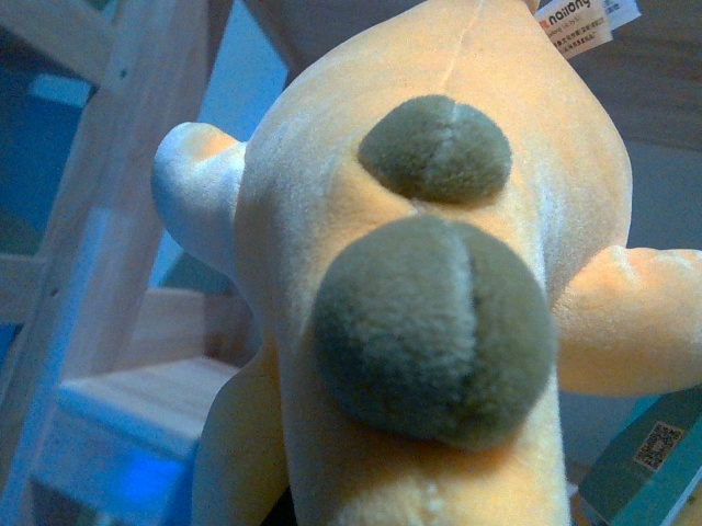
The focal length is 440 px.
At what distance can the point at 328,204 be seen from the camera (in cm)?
6.9

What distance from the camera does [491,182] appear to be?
0.07m

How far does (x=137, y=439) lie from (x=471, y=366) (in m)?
0.33

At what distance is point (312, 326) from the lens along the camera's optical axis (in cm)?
6.6

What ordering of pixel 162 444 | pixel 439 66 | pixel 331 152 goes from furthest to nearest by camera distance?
1. pixel 162 444
2. pixel 439 66
3. pixel 331 152

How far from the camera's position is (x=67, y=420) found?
1.051ft

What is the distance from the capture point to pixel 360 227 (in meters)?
0.07

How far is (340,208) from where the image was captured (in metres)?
0.07

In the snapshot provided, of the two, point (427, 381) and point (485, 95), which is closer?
point (427, 381)

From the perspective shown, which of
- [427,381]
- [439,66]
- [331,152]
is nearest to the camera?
[427,381]

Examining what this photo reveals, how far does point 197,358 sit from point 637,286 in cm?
44.6

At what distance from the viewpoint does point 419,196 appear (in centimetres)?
6.5

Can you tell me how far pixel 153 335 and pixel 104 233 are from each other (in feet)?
0.39

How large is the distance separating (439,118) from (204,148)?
9.8cm

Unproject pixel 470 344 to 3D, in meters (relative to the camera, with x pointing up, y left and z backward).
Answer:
(-0.010, -0.015, -0.055)

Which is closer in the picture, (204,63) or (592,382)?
(592,382)

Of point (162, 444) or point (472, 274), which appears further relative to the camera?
point (162, 444)

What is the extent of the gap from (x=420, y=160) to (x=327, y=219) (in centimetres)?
1.7

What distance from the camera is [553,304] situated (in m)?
0.11

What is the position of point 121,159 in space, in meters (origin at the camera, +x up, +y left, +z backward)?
(0.080, 0.169, -0.319)

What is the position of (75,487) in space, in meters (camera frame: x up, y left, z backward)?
(-0.161, 0.203, -0.317)

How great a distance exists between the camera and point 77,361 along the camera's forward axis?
1.082 ft

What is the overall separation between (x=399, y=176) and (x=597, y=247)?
0.248ft
